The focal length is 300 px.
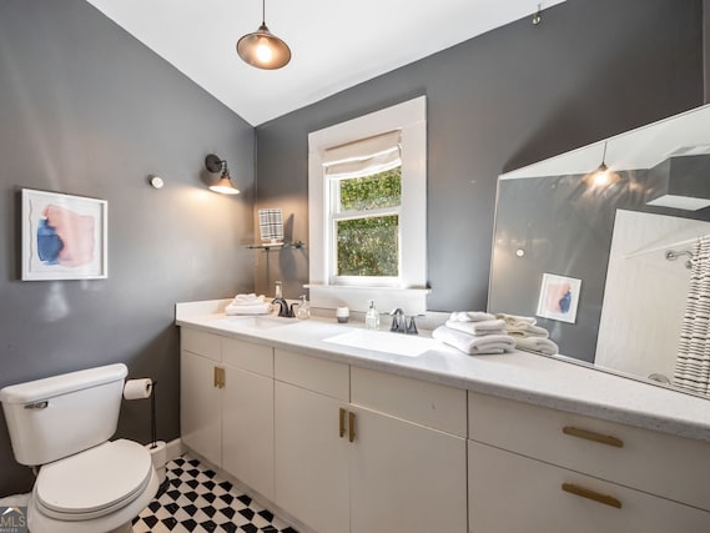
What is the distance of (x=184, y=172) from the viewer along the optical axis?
2082 millimetres

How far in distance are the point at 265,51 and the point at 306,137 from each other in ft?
3.09

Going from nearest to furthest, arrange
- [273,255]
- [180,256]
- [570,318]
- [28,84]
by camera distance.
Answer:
1. [570,318]
2. [28,84]
3. [180,256]
4. [273,255]

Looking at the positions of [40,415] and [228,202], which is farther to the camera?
[228,202]

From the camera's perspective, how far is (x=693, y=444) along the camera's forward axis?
0.72m

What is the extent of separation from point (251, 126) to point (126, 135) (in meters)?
1.01

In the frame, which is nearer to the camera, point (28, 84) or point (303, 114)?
point (28, 84)

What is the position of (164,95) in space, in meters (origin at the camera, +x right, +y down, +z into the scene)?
(-1.31, -1.16, 1.99)

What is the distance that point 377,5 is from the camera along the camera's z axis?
149 cm

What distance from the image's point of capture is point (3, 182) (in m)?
1.38

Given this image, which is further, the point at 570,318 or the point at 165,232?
the point at 165,232

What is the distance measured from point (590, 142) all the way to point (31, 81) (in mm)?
2729

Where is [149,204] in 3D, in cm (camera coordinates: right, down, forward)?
(-135, -41, 190)

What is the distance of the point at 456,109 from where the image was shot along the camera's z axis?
66.2 inches

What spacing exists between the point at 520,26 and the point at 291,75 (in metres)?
1.36

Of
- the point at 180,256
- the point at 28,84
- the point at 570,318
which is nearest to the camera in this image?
the point at 570,318

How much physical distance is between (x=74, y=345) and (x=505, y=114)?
261 centimetres

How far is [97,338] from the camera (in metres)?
1.68

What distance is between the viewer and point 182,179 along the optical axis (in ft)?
6.80

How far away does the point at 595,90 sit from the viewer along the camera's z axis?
1.34 meters

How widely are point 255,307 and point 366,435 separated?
1308mm

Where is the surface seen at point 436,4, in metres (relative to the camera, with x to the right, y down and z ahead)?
(0.39, -1.28, 1.47)

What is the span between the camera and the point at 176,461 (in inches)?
78.1
